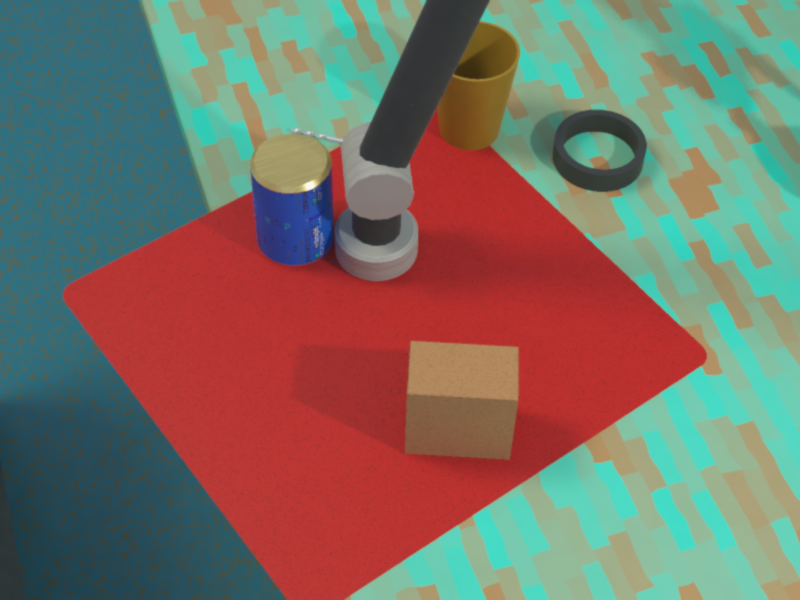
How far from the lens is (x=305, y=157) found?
130.1 cm

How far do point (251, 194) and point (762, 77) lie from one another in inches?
22.17

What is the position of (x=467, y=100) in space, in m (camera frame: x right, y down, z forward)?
(0.066, -0.194, 1.395)

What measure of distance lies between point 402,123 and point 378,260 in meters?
0.162

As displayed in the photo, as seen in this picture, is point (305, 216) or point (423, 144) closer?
point (305, 216)

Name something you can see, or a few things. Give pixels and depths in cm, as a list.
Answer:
- can [293, 199]: 128.6 cm

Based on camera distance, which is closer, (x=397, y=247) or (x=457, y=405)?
(x=457, y=405)

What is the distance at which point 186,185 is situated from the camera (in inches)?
96.49

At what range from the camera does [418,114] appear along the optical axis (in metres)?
1.207

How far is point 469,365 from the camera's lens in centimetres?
118.3

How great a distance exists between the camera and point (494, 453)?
122.8 centimetres

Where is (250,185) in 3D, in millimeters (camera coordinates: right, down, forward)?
(-149, -114, 1428)

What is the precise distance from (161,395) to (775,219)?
0.619 meters

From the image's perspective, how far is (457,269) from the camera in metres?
1.365

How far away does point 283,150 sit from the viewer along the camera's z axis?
1.306 metres

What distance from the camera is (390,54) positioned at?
155.0 cm

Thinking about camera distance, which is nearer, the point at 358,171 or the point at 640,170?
the point at 358,171

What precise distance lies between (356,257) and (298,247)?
0.182 feet
